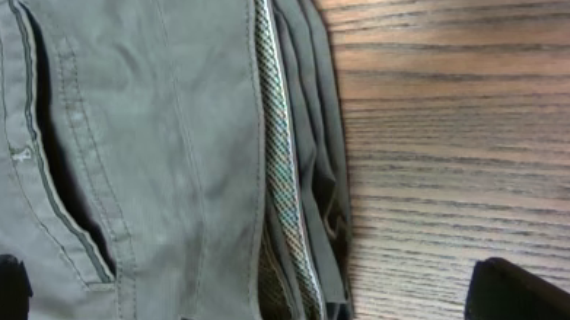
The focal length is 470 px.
<question>I need the approach-axis distance from the fingertips to the grey fabric at pixel column 63, row 13. Roughly is fine.</question>
<answer>4 inches</answer>
<question>For the gripper to line up with the grey fabric at pixel column 63, row 13, what vertical move in the end effector's frame is needed? Roughly is fine.</question>
<answer>up: 1 inch</answer>
<question>What lateral offset separates the grey fabric at pixel column 63, row 13 from the gripper's fingertips? Roughly is fine.</question>
<answer>left: 3 inches</answer>
